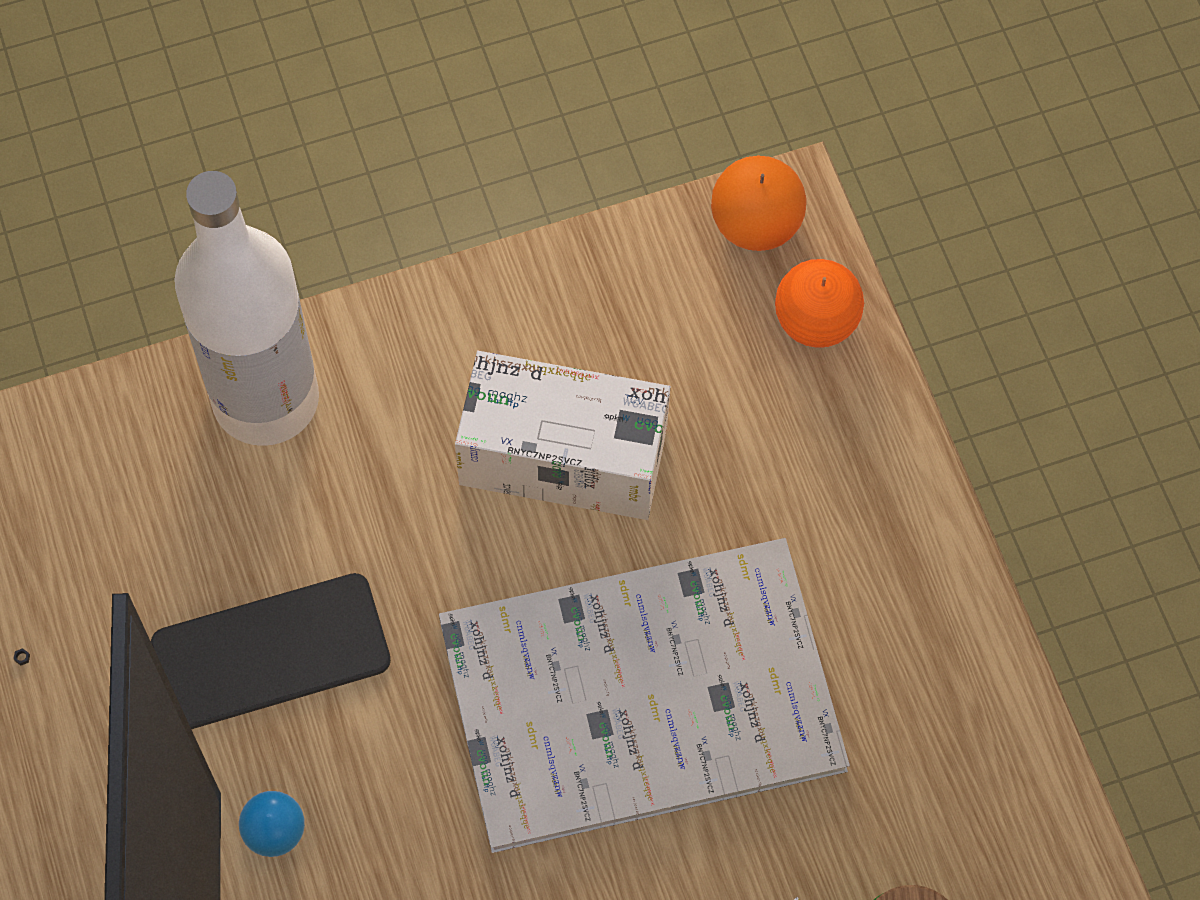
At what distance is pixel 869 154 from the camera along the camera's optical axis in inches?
108.99

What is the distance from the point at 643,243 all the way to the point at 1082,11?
111.0 centimetres

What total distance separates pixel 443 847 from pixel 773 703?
23.9cm

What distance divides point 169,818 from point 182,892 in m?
0.061

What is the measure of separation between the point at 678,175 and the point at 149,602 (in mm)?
1115

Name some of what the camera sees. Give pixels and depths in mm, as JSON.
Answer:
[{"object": "box", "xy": [562, 435], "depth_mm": 1759}, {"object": "bottle", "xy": [244, 320], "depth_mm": 1658}]

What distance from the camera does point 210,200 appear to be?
1.570 m

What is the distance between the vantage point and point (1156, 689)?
100.09 inches

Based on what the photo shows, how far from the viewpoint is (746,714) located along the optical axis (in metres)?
1.747

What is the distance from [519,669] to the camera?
1.758 meters

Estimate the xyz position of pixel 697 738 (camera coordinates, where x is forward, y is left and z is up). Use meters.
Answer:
(1.740, -0.065, -0.192)

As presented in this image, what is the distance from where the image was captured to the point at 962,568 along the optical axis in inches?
71.06

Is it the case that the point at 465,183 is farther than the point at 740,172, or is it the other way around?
the point at 465,183

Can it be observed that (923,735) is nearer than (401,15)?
Yes

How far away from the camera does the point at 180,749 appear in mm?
1460

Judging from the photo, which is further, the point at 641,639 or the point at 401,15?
the point at 401,15

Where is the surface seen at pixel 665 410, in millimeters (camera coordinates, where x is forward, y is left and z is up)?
(1768, -44, 27)

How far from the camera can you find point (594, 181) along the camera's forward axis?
2.752 metres
